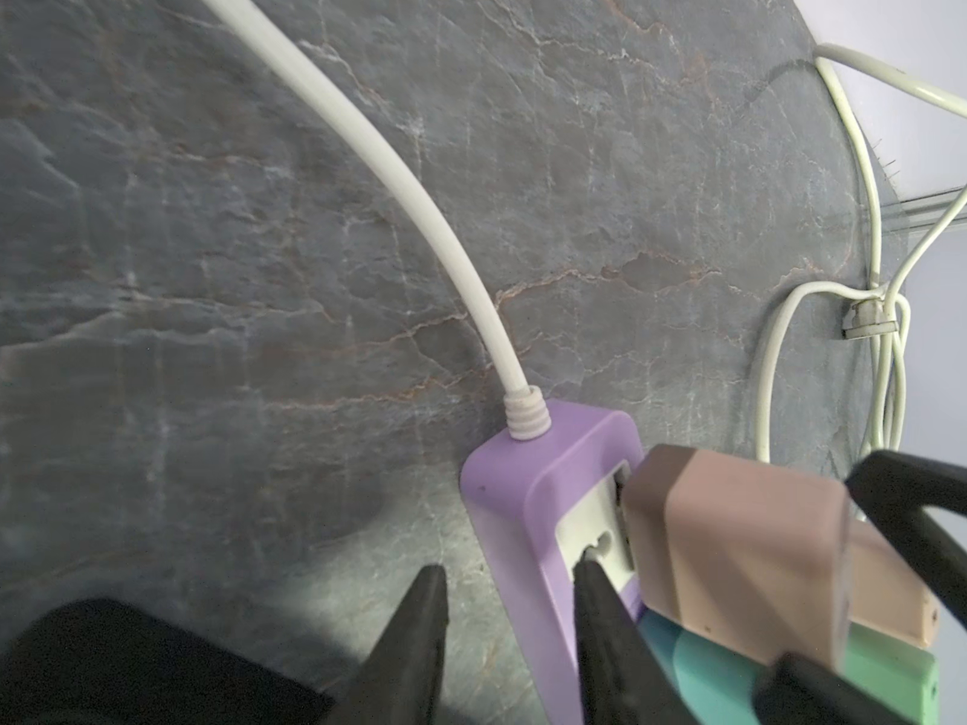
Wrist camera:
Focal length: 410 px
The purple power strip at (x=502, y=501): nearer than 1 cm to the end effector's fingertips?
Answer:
no
